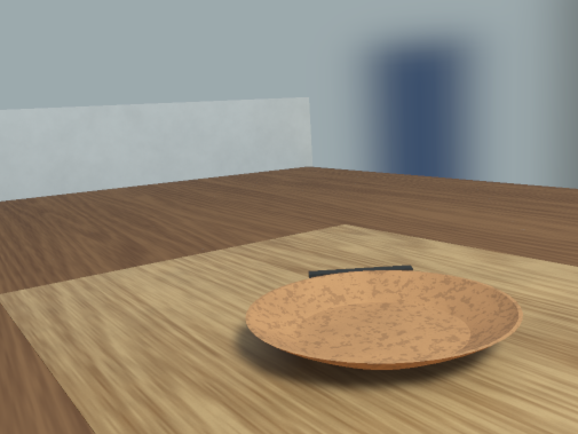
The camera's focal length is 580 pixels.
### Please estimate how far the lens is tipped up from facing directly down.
roughly 80 deg

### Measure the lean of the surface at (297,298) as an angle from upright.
roughly 60 deg

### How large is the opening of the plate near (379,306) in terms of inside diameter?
roughly 14 cm

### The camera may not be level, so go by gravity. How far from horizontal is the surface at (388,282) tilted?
roughly 30 deg

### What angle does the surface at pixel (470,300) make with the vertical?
roughly 61 deg

